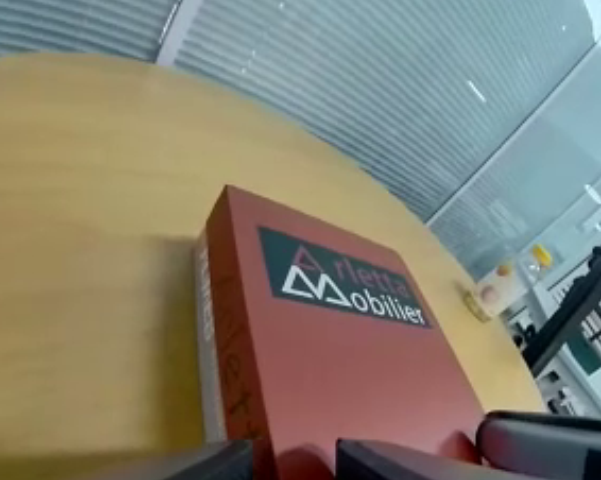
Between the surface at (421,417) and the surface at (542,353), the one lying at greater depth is the surface at (542,353).
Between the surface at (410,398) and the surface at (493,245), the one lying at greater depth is the surface at (493,245).
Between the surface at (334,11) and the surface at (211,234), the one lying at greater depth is the surface at (334,11).
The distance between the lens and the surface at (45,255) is 17.1 cm.
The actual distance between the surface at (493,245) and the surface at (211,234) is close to 185.4 cm.
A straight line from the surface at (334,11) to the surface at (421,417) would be 75.5 cm long.
